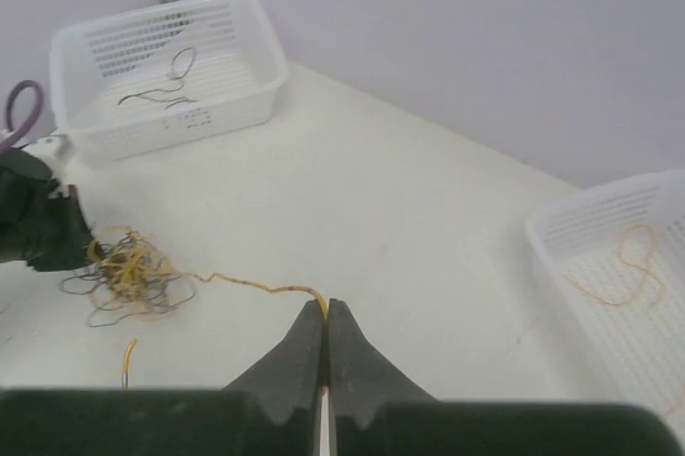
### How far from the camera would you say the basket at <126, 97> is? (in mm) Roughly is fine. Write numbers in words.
eight hundred seventy-seven millimetres

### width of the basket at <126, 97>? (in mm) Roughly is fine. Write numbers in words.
three hundred fifty-eight millimetres

